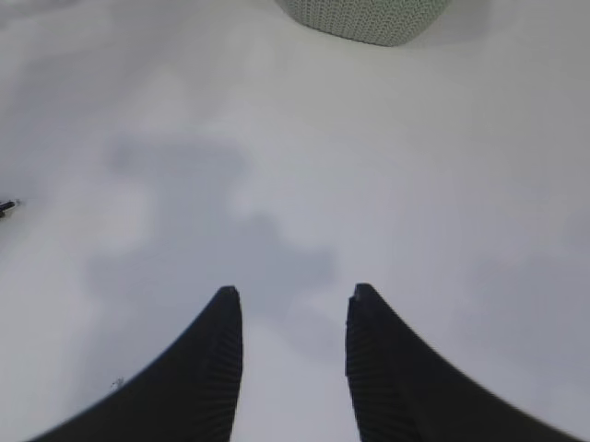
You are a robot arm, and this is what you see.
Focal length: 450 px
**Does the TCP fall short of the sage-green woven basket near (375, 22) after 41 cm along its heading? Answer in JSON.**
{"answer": false}

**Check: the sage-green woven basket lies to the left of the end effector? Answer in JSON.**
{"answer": false}

